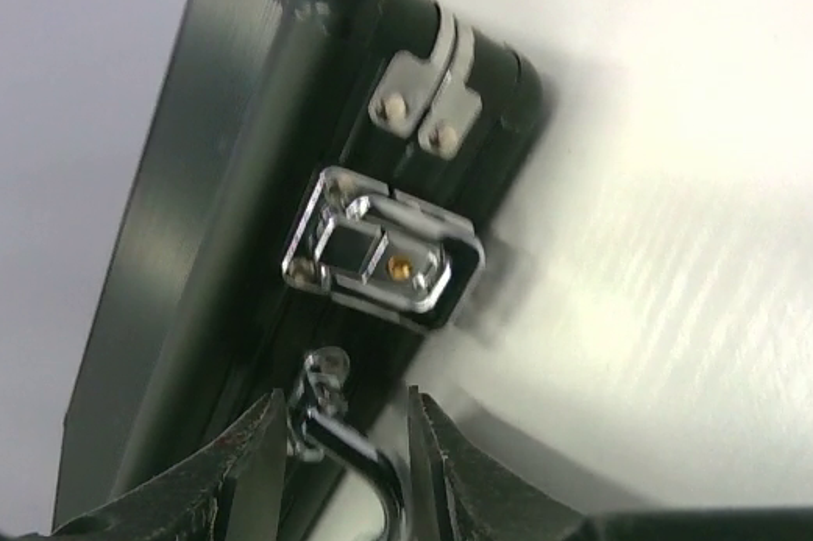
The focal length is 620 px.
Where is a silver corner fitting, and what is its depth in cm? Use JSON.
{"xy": [420, 99], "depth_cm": 12.5}
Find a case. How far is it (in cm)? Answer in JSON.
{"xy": [261, 153], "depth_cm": 12.7}
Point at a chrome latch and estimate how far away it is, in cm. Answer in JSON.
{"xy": [379, 261], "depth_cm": 13.5}
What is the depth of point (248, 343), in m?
0.147
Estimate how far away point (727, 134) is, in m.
0.104
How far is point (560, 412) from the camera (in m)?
0.123
